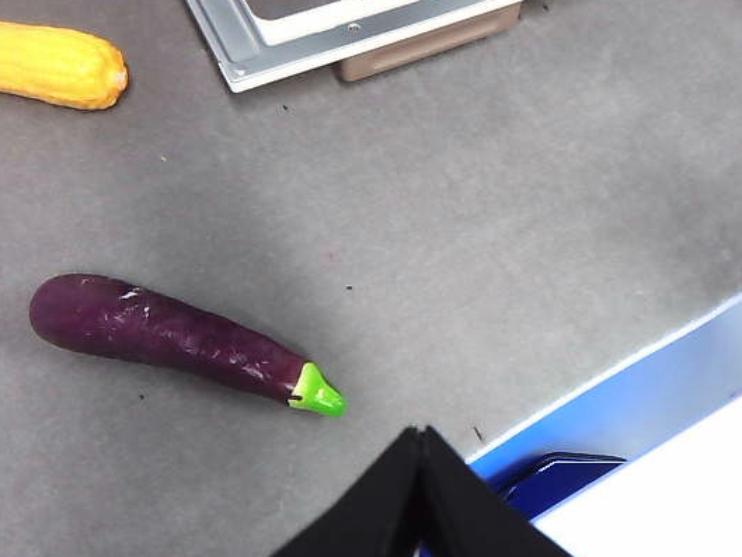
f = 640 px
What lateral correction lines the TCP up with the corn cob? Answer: left 22.1 cm
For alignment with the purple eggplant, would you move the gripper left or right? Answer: left
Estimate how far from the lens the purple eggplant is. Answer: approx. 32.0 cm
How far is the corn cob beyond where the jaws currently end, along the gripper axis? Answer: approx. 29.6 cm
